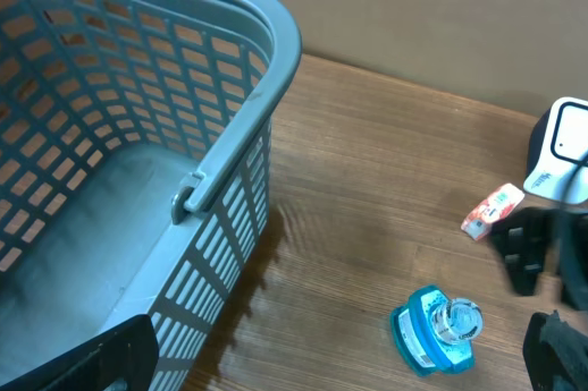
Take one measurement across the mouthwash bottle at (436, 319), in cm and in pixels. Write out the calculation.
Actual size ≈ 7.3 cm
Edges: (434, 285), (440, 371)
Apparent size = sqrt((440 - 434)^2 + (371 - 285)^2) = 86 px
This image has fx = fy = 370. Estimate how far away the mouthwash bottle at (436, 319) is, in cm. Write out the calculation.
Depth = focal length * actual size / apparent size = 370 * 7.3 / 86 = 31.4 cm
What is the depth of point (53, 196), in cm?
42.3
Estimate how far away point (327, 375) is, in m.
0.41
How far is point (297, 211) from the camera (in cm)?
50.0
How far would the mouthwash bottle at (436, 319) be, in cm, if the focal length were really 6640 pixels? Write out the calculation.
Depth = focal length * actual size / apparent size = 6640 * 7.3 / 86 = 563.6 cm
